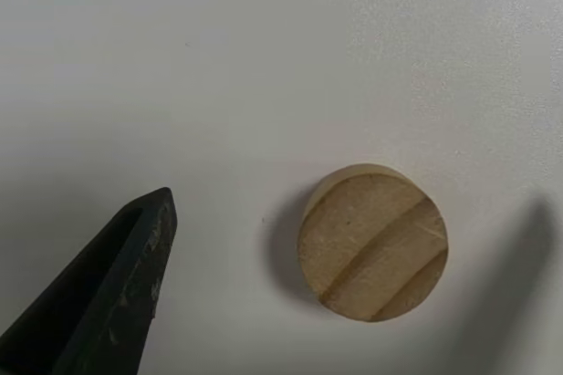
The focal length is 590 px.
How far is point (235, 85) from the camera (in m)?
0.14
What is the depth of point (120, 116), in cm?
13.8
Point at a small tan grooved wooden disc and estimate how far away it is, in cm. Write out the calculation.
Position in the image: (371, 238)
Edges: (331, 310), (409, 180)
Size in the image = sqrt((409 - 331)**2 + (310 - 180)**2) = 152 px
Actual size ~ 3.2 cm
Distance = focal length * actual size / size in the image = 590 * 3.2 / 152 = 12.4 cm
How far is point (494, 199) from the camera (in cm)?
14.4
